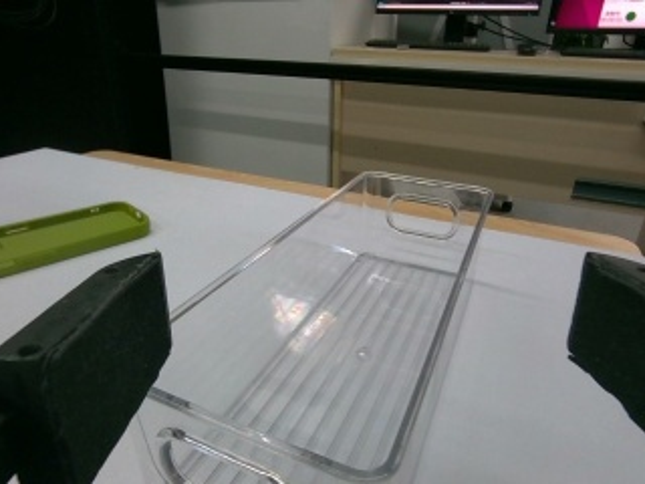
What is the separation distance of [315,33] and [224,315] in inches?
56.12

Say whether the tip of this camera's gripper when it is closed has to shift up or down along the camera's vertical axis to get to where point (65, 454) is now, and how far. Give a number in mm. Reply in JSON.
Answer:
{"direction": "down", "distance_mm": 23}

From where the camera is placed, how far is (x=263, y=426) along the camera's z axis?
208mm

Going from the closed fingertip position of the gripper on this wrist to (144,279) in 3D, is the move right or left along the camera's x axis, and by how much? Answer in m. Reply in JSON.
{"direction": "left", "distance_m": 0.044}

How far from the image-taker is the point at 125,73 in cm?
151.0

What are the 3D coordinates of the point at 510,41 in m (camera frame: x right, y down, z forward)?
(0.776, -0.825, 1.778)

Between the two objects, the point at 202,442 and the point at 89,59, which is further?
the point at 89,59

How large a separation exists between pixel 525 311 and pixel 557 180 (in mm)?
1213

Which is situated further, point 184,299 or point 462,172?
point 462,172

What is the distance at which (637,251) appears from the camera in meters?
0.439

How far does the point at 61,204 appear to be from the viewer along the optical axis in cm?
47.2

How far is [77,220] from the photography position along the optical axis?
0.425 metres

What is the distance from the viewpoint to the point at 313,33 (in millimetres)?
1433

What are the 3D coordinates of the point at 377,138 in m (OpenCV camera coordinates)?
(0.195, -0.363, 1.528)

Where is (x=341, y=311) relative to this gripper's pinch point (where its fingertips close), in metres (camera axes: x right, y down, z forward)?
(0.002, 0.041, 0.184)

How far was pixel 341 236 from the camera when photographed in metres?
0.322

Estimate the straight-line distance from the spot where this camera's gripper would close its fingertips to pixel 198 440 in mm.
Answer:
76

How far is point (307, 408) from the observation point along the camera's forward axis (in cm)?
21.9

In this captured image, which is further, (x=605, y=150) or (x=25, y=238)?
(x=605, y=150)

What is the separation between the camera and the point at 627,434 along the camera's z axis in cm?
20.5

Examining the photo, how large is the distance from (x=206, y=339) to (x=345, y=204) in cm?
15.6

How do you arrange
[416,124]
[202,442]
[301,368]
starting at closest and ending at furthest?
[202,442]
[301,368]
[416,124]

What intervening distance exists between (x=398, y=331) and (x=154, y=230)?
0.254m

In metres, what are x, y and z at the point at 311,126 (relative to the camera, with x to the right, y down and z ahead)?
(-0.039, -0.421, 1.591)

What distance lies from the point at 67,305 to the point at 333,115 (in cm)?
155.7

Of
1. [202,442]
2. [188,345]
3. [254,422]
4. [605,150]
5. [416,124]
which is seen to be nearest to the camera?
[202,442]

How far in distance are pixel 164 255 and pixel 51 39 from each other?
140.1 cm
